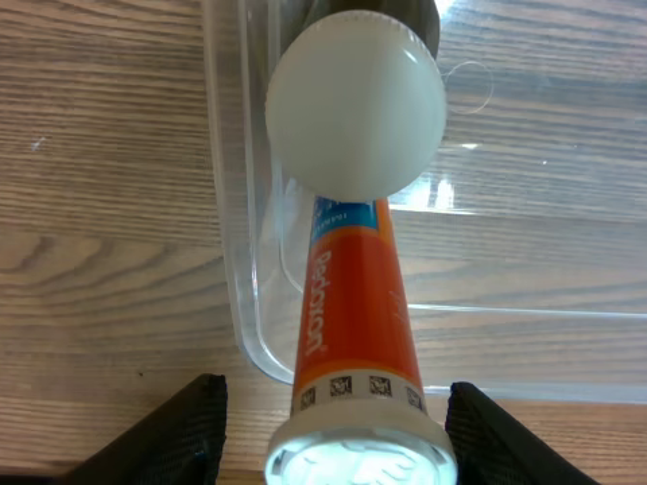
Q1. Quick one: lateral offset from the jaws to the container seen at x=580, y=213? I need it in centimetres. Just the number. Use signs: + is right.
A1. 11.5

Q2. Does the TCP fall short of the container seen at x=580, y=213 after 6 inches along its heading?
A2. no

